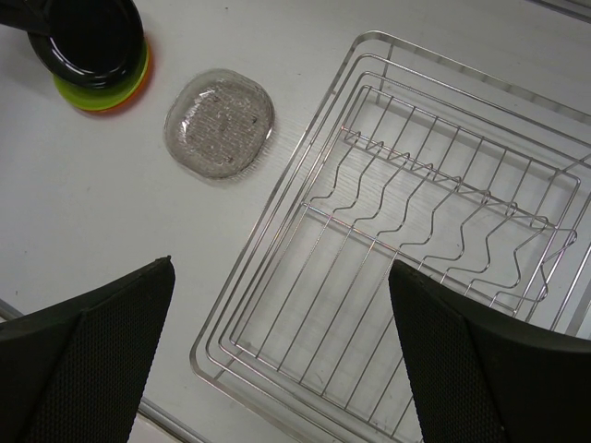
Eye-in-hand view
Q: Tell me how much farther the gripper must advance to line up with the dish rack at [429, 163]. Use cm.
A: Roughly 27.0 cm
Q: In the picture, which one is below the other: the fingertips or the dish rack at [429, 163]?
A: The fingertips
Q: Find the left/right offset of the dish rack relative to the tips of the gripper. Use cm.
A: Right 17.4 cm
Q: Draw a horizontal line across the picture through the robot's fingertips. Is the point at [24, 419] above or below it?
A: Below
